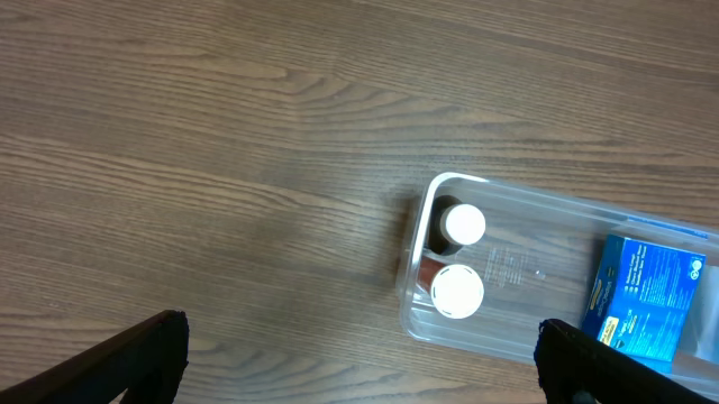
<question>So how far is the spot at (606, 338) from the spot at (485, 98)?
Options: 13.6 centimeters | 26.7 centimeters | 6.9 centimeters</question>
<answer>26.7 centimeters</answer>
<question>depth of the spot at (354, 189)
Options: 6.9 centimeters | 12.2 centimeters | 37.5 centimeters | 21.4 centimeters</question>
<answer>37.5 centimeters</answer>
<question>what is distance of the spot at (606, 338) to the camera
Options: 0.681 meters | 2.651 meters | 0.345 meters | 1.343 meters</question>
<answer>0.345 meters</answer>
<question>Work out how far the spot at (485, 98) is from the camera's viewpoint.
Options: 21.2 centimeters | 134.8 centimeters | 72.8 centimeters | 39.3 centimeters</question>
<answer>39.3 centimeters</answer>
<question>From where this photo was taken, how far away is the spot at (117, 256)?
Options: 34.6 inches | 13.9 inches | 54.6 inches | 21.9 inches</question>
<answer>13.9 inches</answer>
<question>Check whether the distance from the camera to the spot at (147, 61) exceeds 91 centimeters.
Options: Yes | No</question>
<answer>No</answer>
